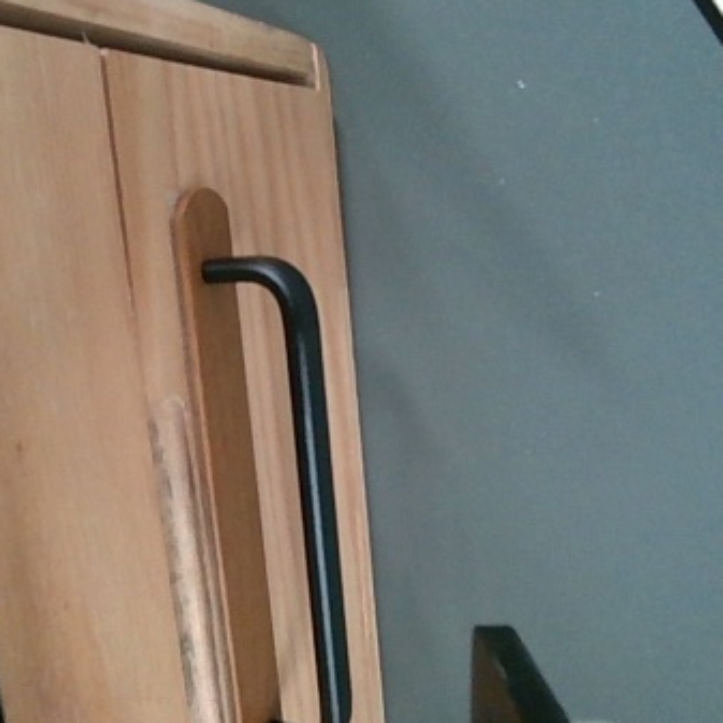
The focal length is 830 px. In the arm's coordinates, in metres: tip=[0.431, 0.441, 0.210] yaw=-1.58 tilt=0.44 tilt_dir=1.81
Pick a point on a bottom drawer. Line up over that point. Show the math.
Bottom drawer: at (219, 164)
Spot straight below the gripper: (474, 361)
Offset right in the picture ≈ -0.063 m
Offset up in the picture ≈ 0.086 m
Picture right, in the arm's axes = (cos(yaw), sin(yaw)) = (cos(-1.58), sin(-1.58)) = (-0.009, -1.000)
Picture up, in the arm's axes = (-sin(yaw), cos(yaw)) = (1.000, -0.009)
Move = offset right × picture right + offset up × picture up = -0.063 × (-0.009, -1.000) + 0.086 × (1.000, -0.009) = (0.087, 0.062) m
Goal = tip + move = (0.431, 0.441) + (0.087, 0.062) = (0.518, 0.503) m
Distance to move = √(0.087² + 0.062²) = 0.107 m
Already lined up (within 0.02 m)? 0.107 ≥ 0.02, so no
